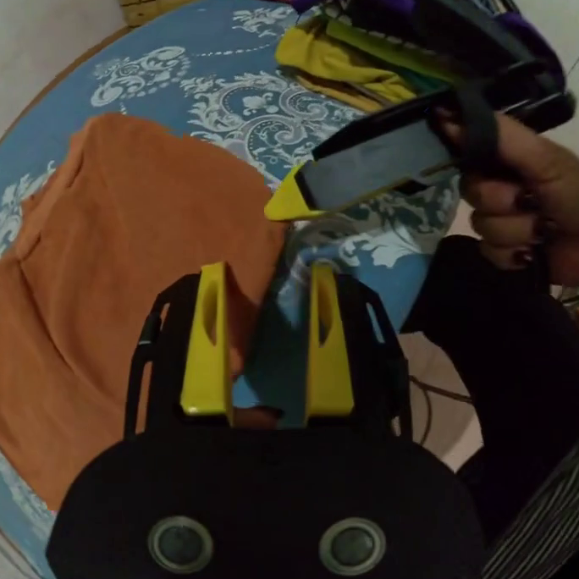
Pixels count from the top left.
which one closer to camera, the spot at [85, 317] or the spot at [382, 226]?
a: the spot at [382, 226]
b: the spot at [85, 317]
b: the spot at [85, 317]
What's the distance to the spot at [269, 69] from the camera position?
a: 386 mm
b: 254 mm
a: 386 mm
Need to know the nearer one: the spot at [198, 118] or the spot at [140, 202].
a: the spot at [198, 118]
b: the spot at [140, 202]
b: the spot at [140, 202]
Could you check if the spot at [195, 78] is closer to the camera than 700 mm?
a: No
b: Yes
b: Yes
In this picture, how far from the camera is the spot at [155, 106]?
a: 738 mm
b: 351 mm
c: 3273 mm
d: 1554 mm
b: 351 mm
